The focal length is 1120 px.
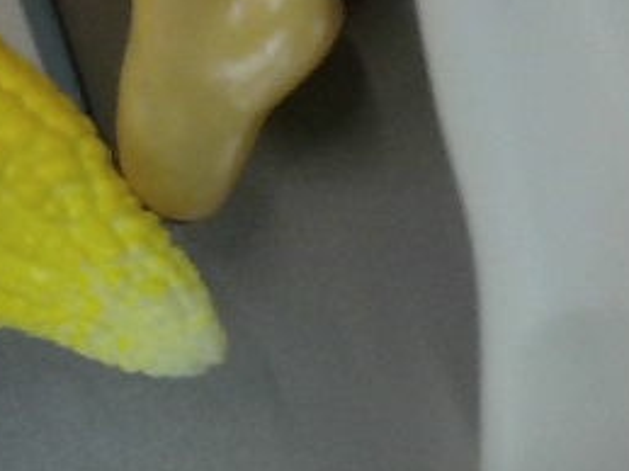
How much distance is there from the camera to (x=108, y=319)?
175 millimetres

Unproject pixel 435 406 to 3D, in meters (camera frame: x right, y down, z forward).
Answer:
(0.021, 0.030, 0.197)

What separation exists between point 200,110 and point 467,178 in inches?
2.62

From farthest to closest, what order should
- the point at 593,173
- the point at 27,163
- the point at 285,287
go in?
the point at 285,287, the point at 27,163, the point at 593,173

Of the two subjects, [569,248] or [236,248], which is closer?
[569,248]

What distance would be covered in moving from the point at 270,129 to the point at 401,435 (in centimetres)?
5.9

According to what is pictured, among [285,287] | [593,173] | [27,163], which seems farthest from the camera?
[285,287]

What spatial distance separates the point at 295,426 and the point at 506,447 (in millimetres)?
106

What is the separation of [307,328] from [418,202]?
0.033 metres

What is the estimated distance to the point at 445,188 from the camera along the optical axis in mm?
182

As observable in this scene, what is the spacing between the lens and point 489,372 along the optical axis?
110 millimetres

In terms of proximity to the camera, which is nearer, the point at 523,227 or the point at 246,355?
the point at 523,227

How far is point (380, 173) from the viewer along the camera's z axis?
185mm

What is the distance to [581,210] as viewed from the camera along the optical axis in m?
0.104

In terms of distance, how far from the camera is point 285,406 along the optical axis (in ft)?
0.684

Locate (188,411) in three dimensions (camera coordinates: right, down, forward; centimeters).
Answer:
(-2.3, 3.3, 21.7)

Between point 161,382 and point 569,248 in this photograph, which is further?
point 161,382

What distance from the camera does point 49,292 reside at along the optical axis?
17.4 centimetres

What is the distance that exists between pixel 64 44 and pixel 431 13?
0.106m

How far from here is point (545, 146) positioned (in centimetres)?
10.5

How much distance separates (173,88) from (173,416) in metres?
0.076

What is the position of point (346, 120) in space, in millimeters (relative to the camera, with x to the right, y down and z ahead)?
(5, -19, 184)

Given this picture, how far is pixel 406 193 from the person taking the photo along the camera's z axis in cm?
18.5
